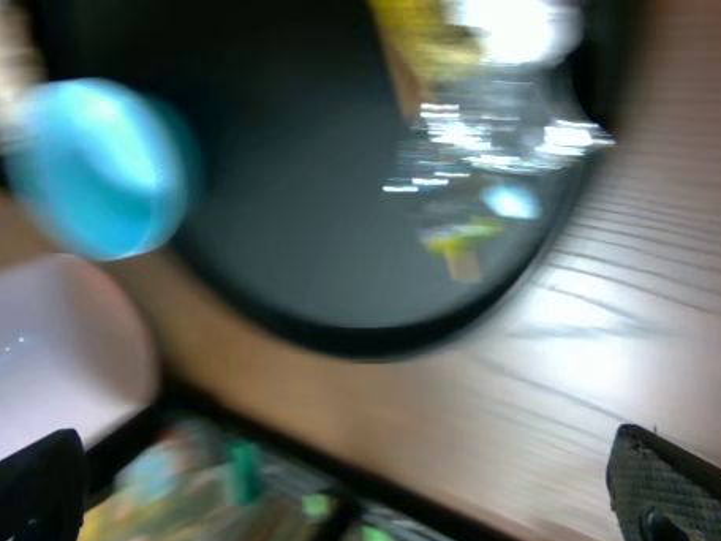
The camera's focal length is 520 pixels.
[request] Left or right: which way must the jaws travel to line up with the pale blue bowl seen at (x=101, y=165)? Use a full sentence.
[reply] Aligning the TCP with the pale blue bowl seen at (x=101, y=165) requires a shift to the left.
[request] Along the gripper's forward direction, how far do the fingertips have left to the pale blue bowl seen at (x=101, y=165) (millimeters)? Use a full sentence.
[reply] Measured along the approach axis, the fingertips are short of the pale blue bowl seen at (x=101, y=165) by 315 millimeters.
